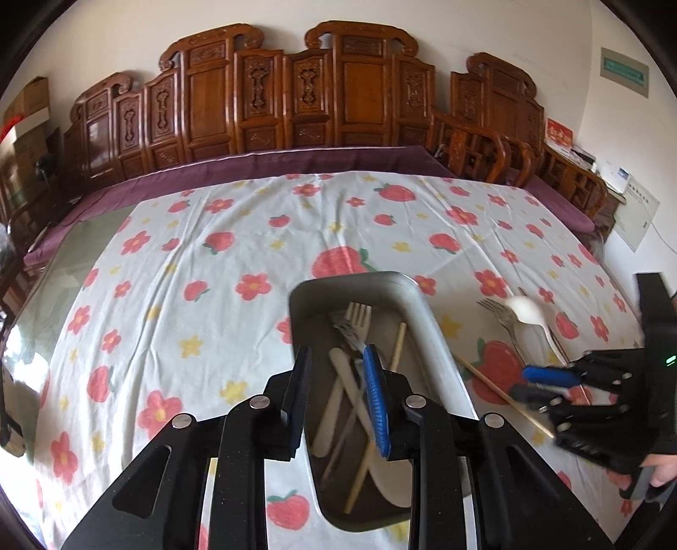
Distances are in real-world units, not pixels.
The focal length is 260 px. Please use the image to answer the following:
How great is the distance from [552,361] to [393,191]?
0.419 meters

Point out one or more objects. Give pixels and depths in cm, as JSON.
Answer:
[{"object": "strawberry-and-flower tablecloth", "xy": [191, 262], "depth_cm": 33.2}, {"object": "metal fork", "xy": [349, 335], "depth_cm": 24.8}, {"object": "purple cloth", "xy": [296, 161], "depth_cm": 88.5}, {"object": "pale plastic fork", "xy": [358, 313], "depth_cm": 25.6}, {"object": "bamboo chopstick", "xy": [398, 345], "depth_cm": 25.0}, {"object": "grey rectangular tray", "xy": [406, 292], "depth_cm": 25.4}]

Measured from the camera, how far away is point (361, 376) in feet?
0.733

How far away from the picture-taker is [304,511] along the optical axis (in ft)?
0.480

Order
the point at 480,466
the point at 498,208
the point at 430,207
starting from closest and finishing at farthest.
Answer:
the point at 480,466 < the point at 430,207 < the point at 498,208

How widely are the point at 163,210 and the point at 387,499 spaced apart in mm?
600

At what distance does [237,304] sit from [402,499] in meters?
0.259

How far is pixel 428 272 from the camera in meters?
0.333

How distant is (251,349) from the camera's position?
0.813ft

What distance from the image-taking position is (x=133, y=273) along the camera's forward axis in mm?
316

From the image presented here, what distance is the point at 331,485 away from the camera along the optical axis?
0.158 m

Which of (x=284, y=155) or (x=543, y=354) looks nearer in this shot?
(x=543, y=354)

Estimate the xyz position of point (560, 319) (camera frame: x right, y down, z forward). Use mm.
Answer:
(329, 46, 280)

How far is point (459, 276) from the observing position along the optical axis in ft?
1.080

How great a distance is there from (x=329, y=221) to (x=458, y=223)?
0.233 m

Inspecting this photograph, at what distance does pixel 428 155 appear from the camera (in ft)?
3.266

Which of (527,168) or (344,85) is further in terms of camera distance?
(344,85)

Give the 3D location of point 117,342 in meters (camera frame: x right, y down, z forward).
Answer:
(-0.277, 0.068, 0.234)
